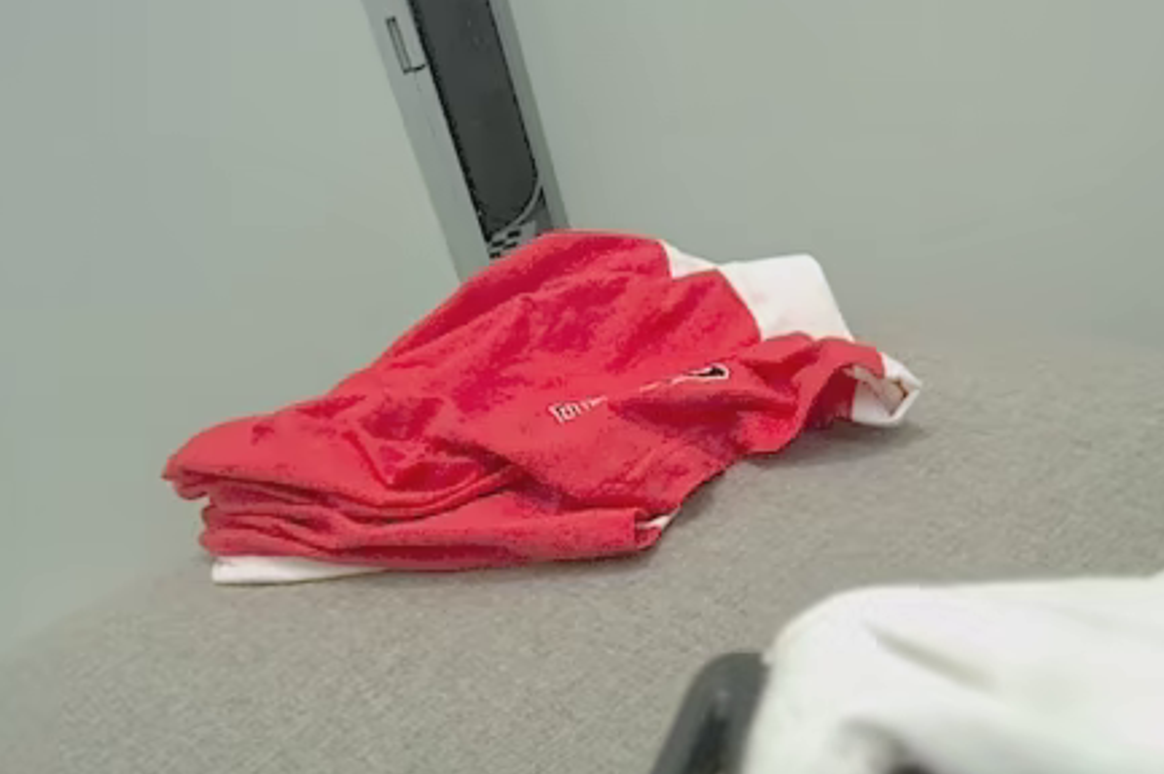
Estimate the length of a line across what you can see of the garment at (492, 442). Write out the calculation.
Physical span ~ 24.0 cm
Edges: (223, 579), (823, 276)
Span in the image = sqrt((823 - 223)**2 + (579 - 276)**2) = 672 px
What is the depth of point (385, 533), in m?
0.405
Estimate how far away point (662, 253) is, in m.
0.548
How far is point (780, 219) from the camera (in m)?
0.968
